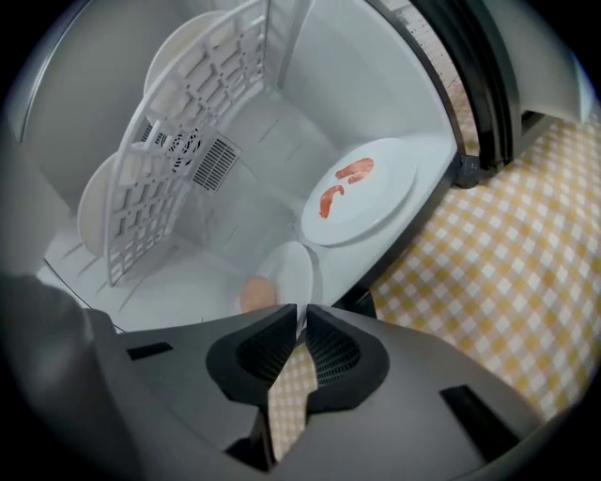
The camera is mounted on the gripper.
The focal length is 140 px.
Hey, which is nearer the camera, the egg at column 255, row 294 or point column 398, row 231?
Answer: point column 398, row 231
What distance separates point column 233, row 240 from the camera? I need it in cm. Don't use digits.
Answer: twenty-eight centimetres
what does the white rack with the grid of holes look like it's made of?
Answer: it looks like it's made of plastic.
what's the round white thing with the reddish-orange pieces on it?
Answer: it's a white plate.
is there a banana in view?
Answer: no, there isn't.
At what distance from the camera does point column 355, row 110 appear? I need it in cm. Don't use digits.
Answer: thirteen centimetres
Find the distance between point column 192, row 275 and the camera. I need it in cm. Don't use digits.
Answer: twenty-one centimetres
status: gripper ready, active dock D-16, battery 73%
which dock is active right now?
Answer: the active dock is D-16.
